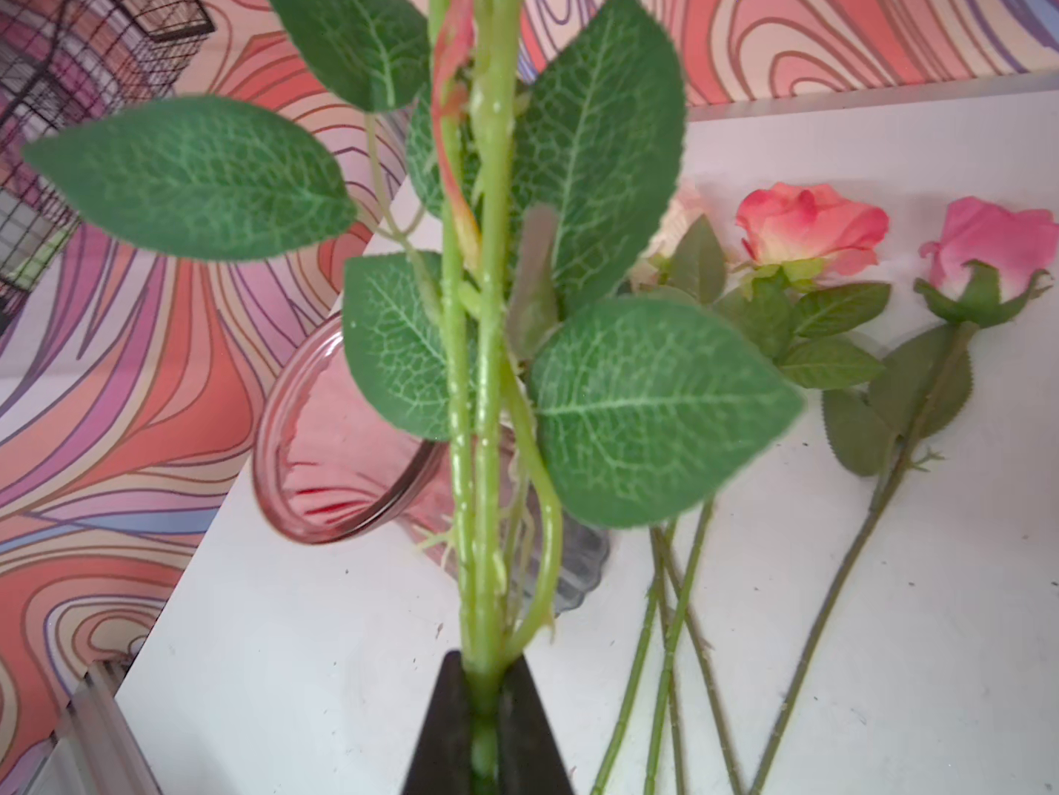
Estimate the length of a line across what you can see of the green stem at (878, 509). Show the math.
True span ≈ 25.4 cm
Edge pixels: (758, 770), (966, 322)
Apparent span = sqrt((966 - 758)^2 + (770 - 322)^2) = 494 px
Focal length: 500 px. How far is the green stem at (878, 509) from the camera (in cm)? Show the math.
Depth = focal length * true span / apparent span = 500 * 25.4 / 494 = 25.7 cm
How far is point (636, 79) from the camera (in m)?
0.07
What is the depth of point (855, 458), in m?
0.29
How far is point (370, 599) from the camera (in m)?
0.41
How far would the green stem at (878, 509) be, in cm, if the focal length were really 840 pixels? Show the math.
Depth = focal length * true span / apparent span = 840 * 25.4 / 494 = 43.2 cm
